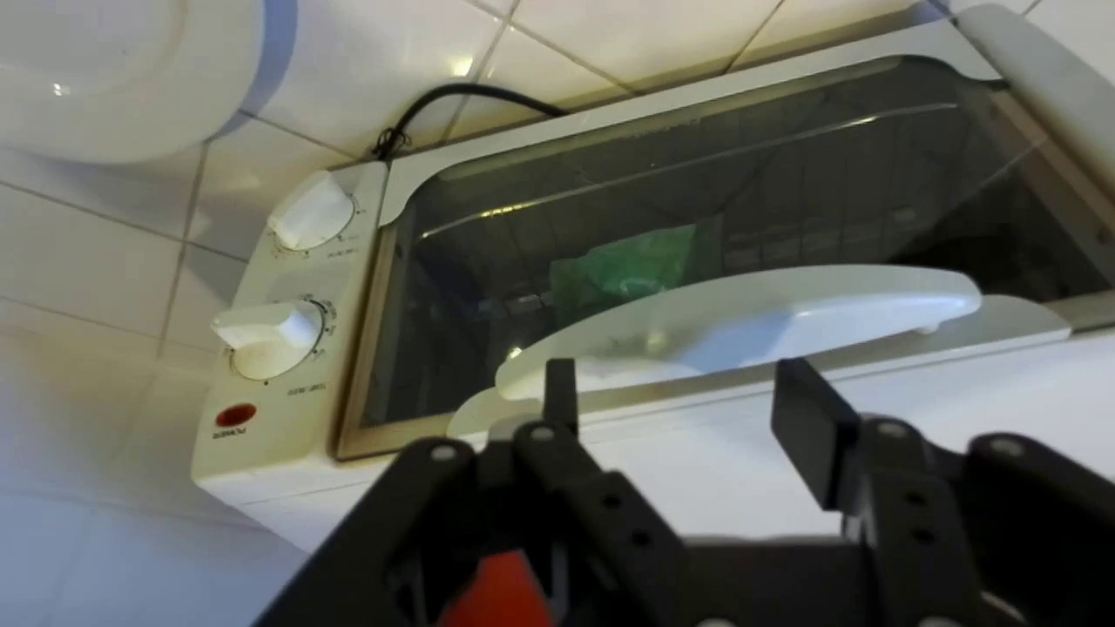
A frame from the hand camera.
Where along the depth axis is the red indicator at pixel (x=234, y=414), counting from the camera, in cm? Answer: around 24.4 cm
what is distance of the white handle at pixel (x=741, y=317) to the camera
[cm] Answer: around 17.9 cm
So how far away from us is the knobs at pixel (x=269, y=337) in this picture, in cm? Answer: around 24.9 cm
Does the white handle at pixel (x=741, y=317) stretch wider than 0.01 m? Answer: yes
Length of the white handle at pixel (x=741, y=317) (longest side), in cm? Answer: around 14.3 cm
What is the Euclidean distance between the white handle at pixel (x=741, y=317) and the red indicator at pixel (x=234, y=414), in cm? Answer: around 19.1 cm
